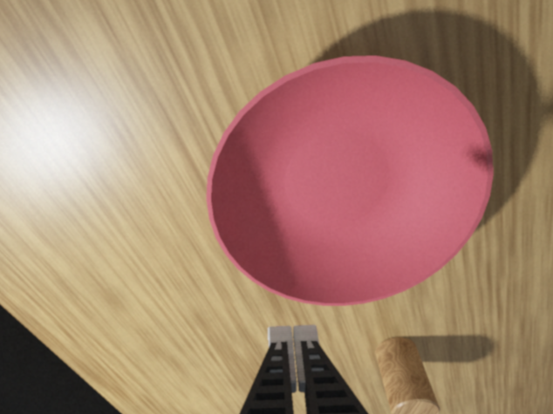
Q: Which way is the cylinder @ x=406, y=382 from the fingertips, left or right, and how far? I need it in centimeters.
A: right by 12
Q: Which way is the bowl @ x=350, y=180 from the fingertips, left or right, and how far? I need it in centimeters.
A: right by 5
Q: Which way is the spot at pixel x=117, y=370 from the fingertips, left or right, and how far? I need it in centimeters.
A: left by 18
Q: Which way is the spot at pixel x=37, y=47 from the fingertips, left or right, and how far? I need it in centimeters.
A: left by 15
Q: Which way is the spot at pixel x=161, y=34 from the fingertips, left or right, and how far? I need it in centimeters.
A: left by 7
Q: What is the projected distance from the fingertips to the cylinder @ x=406, y=382 along the approach direction? I need it in centimeters.
A: 8
Q: Report the distance the spot at pixel x=37, y=47 lies ahead of the fingertips along the gripper's heading. I need it in centimeters.
A: 15
Q: I need the approach-axis distance from the fingertips to the bowl @ x=350, y=180. I need it in centimeters.
A: 13
